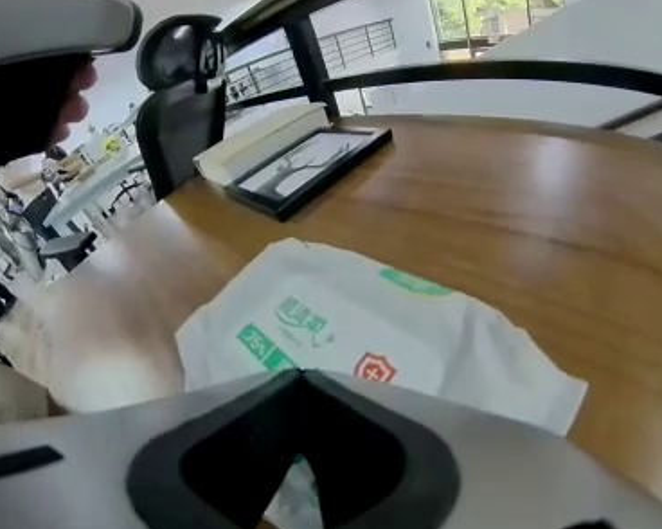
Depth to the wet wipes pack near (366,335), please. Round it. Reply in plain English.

12 cm.

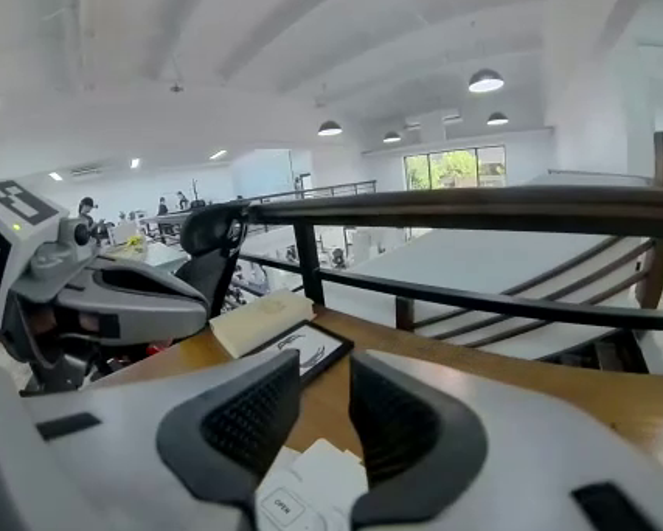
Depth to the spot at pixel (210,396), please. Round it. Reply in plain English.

7 cm.

